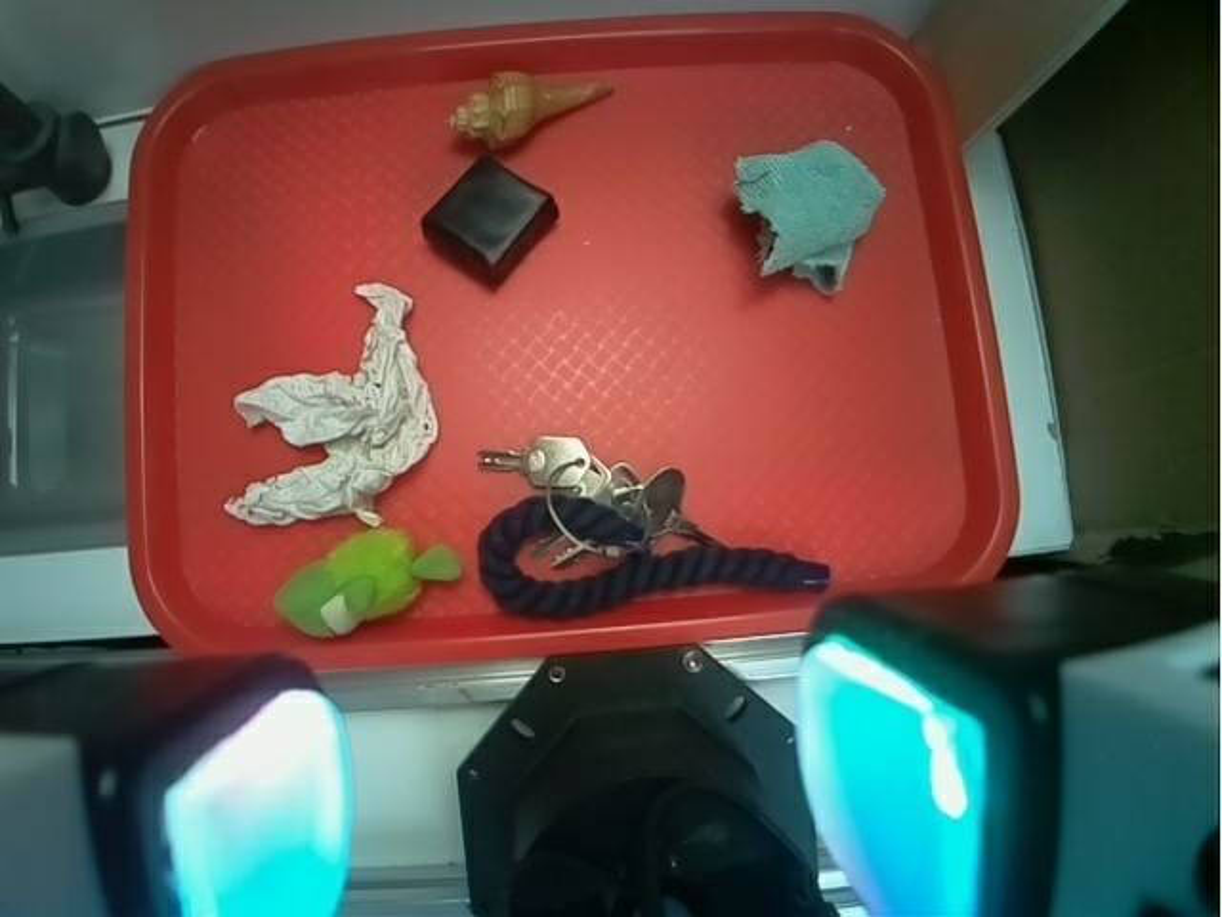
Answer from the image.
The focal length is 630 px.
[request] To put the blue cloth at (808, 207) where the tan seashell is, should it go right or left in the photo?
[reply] left
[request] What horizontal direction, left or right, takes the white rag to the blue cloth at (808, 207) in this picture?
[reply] right
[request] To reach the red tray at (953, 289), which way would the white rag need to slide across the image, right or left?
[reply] right
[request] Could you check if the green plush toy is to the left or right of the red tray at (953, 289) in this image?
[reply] left
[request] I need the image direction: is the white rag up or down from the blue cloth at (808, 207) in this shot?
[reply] down
